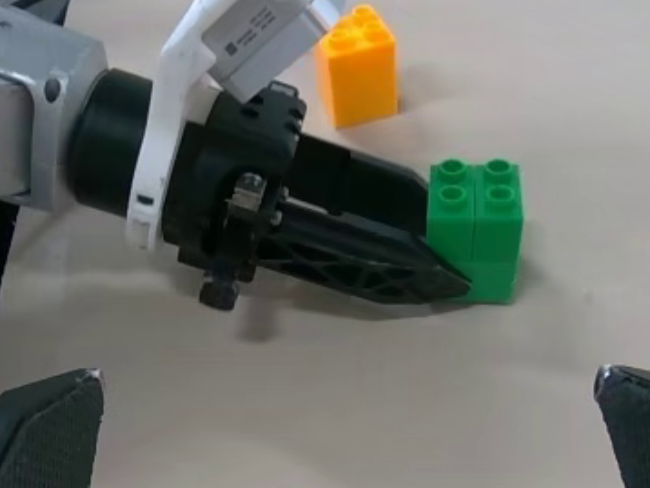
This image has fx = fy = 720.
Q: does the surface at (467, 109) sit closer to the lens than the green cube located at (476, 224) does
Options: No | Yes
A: No
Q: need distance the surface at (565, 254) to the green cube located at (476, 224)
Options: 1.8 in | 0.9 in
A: 1.8 in
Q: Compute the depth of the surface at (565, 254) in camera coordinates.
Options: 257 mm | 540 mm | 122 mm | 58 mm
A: 257 mm
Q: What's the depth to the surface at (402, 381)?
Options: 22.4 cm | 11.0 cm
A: 22.4 cm
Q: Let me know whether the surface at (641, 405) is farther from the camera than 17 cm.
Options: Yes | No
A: No
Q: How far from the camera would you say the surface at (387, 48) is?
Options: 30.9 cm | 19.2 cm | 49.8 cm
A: 30.9 cm
